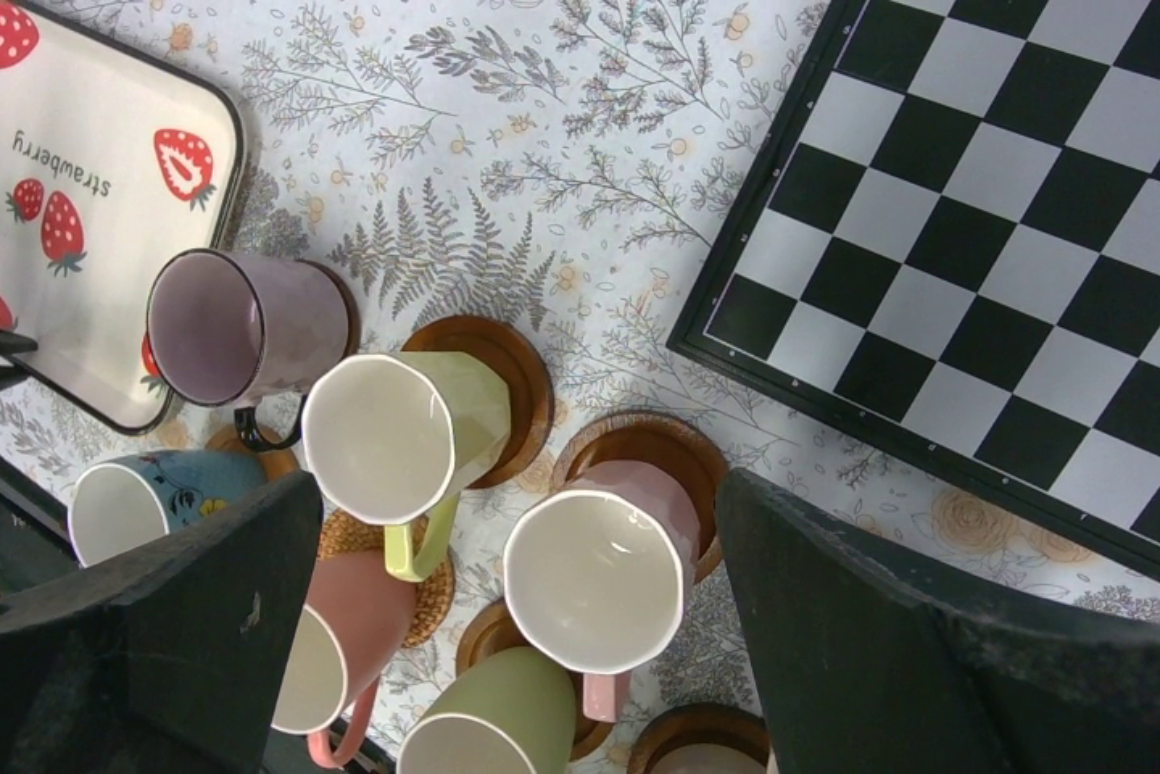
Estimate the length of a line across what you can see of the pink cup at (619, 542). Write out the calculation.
True span ~ 10.4 cm
Edges: (545, 651), (667, 475)
Span in pixels = sqrt((667 - 545)**2 + (651 - 475)**2) = 214 px
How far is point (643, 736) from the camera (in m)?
0.426
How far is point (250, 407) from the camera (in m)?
0.406
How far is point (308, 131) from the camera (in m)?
0.465
